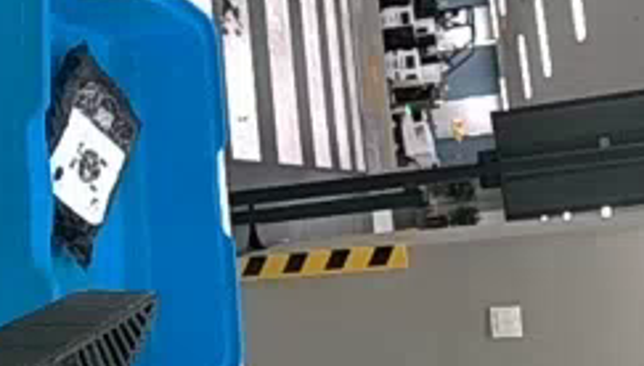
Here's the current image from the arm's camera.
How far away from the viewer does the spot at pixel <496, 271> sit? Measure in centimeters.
235.6 centimeters
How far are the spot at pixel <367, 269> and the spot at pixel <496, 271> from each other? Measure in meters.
0.539 meters
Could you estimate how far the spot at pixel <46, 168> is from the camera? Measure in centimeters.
31.5 centimeters
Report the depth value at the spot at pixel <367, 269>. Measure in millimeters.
2475 millimeters
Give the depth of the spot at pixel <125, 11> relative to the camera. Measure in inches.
17.9 inches
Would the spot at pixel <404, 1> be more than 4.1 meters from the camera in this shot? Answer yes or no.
yes
